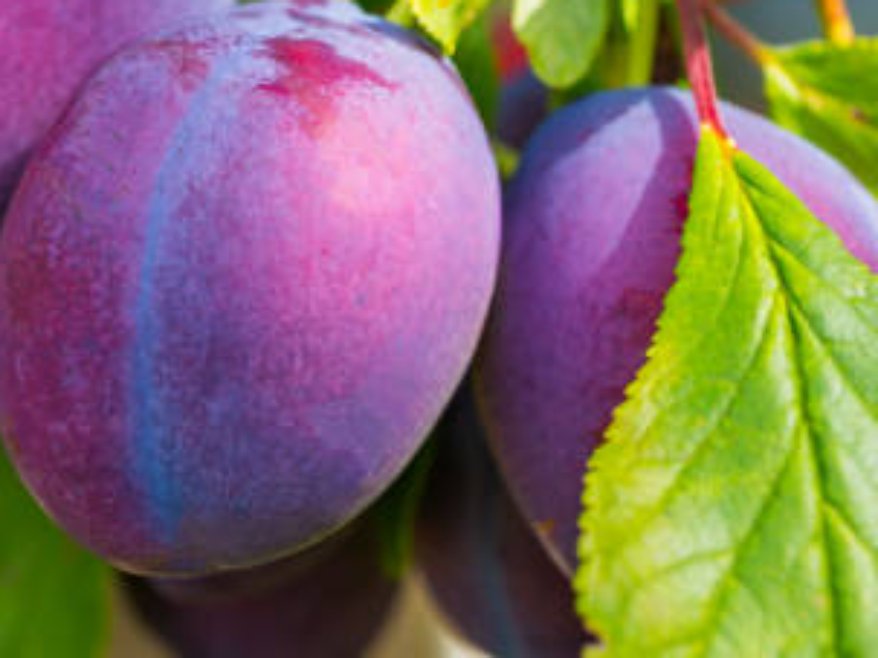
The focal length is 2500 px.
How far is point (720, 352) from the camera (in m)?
0.190
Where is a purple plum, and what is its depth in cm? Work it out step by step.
Position in the image: (241, 285)
Endpoints: (97, 552), (386, 24)
Size in the image = sqrt((386 - 97)^2 + (552 - 24)^2) = 602 px
Actual size ≈ 4.5 cm
Distance from the camera = focal length * actual size / size in the image = 2500 * 4.5 / 602 = 18.7 cm
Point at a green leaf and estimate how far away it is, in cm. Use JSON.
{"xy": [1, 610], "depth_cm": 27.3}
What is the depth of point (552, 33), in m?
0.206
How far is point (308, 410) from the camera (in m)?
0.187
